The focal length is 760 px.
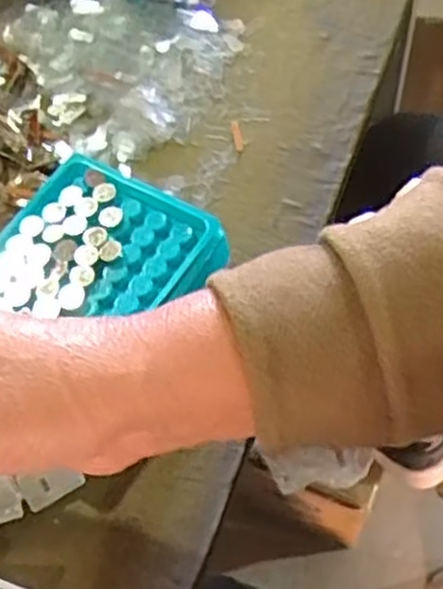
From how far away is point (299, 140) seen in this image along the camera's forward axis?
1.444 feet

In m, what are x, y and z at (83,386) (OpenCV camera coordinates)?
(-0.042, 0.028, 0.229)

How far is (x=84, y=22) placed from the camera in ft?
1.597

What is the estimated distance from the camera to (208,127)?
0.449 meters

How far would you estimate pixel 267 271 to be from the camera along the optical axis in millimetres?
254

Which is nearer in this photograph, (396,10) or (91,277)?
(91,277)

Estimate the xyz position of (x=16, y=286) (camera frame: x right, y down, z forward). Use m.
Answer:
(-0.097, -0.004, 0.361)

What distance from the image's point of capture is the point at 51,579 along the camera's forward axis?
12.83 inches

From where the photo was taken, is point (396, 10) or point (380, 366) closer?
point (380, 366)

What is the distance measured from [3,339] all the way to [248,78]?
28.6cm

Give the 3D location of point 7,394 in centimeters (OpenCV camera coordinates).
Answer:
(-6.3, 3.0, 22.3)

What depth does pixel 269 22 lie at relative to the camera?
0.484 m

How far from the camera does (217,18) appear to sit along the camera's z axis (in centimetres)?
48.9

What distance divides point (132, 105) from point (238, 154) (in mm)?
72

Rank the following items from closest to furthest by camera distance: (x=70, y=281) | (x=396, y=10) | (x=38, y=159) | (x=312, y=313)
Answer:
(x=312, y=313) → (x=70, y=281) → (x=38, y=159) → (x=396, y=10)

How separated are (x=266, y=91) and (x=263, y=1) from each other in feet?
0.239

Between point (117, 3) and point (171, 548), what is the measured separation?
1.111ft

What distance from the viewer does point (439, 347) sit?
0.247 metres

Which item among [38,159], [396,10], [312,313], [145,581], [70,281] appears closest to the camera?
[312,313]

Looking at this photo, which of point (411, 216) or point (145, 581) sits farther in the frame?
point (145, 581)

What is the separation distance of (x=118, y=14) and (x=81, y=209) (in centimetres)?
16.6

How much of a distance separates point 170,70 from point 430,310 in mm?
282

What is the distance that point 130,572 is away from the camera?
1.068ft
